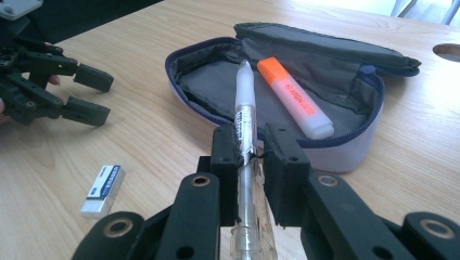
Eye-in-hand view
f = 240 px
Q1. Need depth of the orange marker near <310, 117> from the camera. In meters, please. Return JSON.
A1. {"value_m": 0.211}

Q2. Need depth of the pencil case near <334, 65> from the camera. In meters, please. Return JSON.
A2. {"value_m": 0.247}

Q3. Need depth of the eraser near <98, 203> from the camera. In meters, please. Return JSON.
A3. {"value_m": 0.182}

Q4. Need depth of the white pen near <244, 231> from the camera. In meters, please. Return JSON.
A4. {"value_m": 0.078}

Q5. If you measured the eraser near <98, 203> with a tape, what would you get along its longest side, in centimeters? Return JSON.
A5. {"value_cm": 4.5}

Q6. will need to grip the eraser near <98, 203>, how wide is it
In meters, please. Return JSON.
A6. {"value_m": 0.020}

